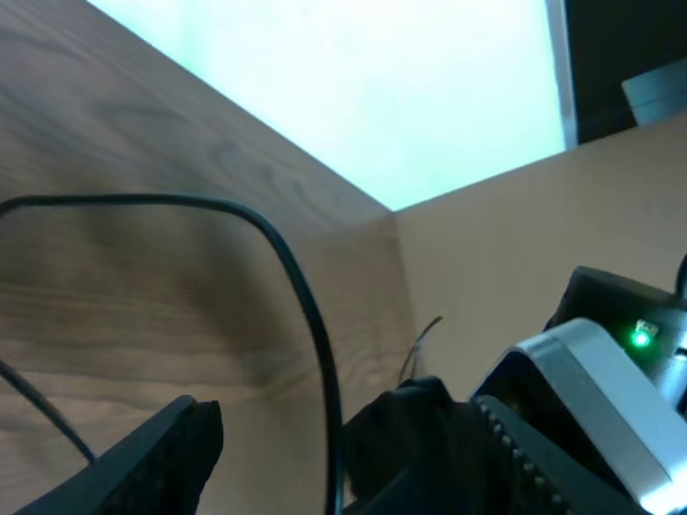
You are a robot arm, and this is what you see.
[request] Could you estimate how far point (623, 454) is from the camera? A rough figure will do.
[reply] 9 centimeters
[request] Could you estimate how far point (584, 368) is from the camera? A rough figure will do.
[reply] 11 centimeters
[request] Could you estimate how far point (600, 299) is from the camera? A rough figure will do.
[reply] 18 centimeters
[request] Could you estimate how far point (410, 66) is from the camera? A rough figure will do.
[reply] 57 centimeters
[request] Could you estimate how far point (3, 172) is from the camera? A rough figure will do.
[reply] 30 centimeters
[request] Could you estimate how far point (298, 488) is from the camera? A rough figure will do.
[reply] 47 centimeters
